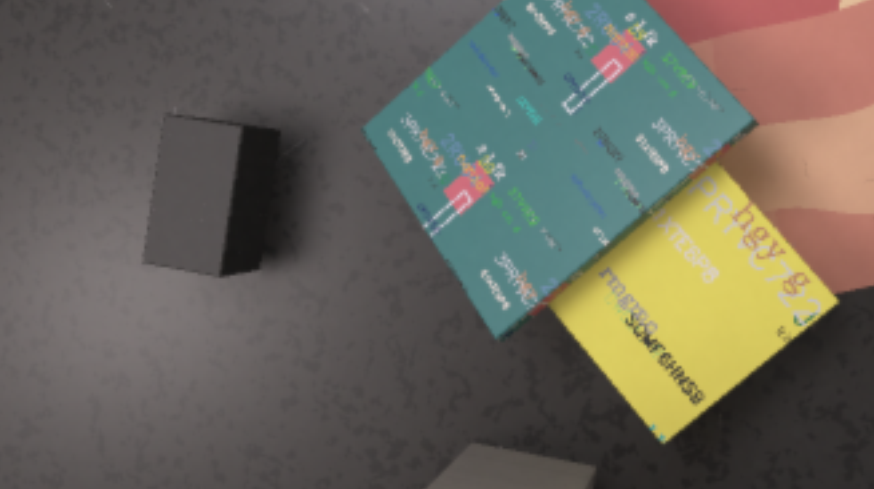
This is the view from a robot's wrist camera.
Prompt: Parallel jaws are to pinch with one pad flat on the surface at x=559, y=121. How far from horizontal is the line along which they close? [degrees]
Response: 68 degrees.

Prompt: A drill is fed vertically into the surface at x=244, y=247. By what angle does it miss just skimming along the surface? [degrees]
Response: 0 degrees.

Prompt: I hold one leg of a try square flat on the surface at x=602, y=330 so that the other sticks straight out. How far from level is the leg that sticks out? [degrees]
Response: 90 degrees.

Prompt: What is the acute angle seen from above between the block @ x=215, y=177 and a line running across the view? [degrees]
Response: 81 degrees.

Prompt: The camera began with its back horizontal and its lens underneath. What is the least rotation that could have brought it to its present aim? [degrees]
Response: 17 degrees.

